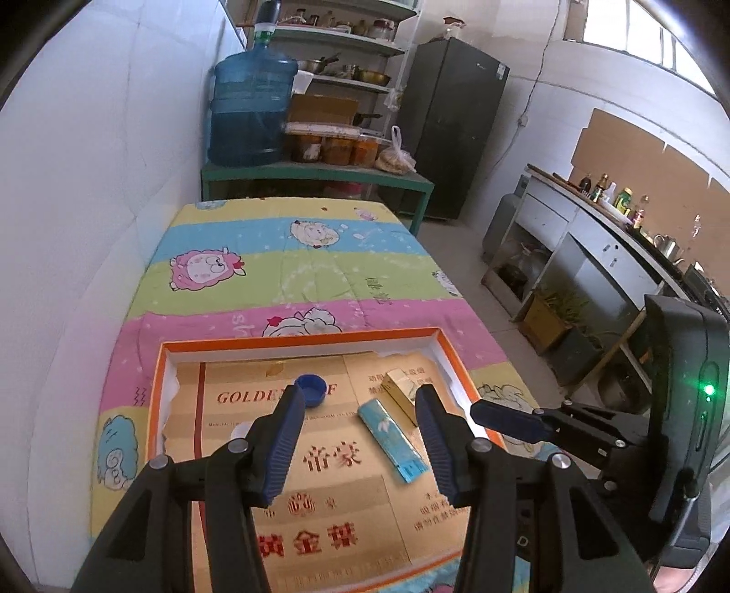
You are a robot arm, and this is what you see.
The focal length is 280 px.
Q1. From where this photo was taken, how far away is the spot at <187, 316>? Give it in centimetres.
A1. 28.7 cm

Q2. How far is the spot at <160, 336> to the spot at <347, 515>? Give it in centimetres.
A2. 26.4 cm

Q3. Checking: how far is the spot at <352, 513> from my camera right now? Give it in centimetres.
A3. 18.0 cm

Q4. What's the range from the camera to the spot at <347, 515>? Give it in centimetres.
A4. 17.9 cm

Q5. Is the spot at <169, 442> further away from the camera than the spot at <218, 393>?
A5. no

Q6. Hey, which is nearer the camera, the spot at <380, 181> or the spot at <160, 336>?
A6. the spot at <160, 336>

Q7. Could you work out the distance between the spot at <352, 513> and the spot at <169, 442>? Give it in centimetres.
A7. 16.1 cm

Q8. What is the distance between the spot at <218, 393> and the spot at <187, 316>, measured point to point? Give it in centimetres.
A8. 11.9 cm

